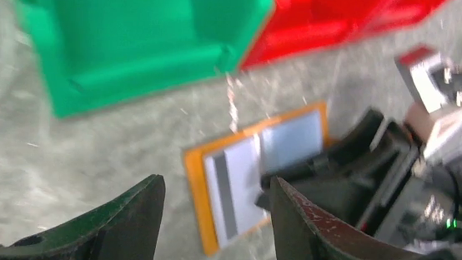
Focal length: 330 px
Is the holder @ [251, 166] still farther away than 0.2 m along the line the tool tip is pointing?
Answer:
No
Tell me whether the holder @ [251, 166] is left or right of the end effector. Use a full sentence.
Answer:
Horizontally, the holder @ [251, 166] is offset from the gripper to the right.
